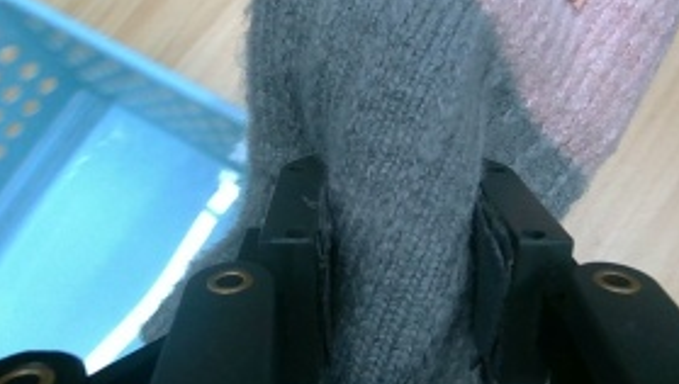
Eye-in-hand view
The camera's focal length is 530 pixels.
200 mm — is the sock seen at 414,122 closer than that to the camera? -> yes
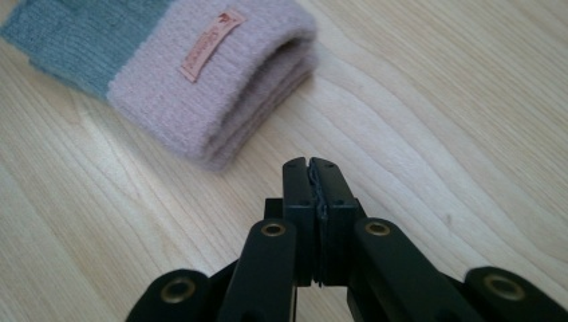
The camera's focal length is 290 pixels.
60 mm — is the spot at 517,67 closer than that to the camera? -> no
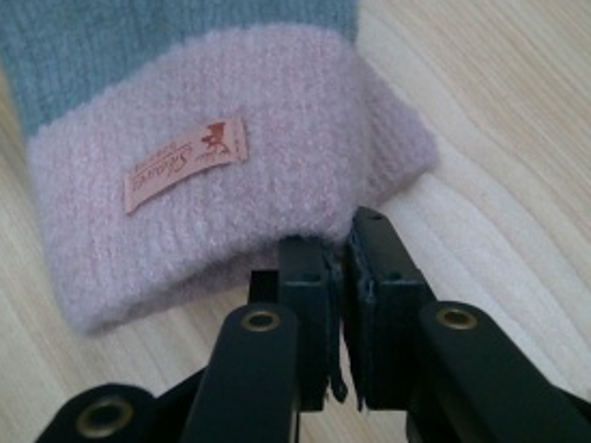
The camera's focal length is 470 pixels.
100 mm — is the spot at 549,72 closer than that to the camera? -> no
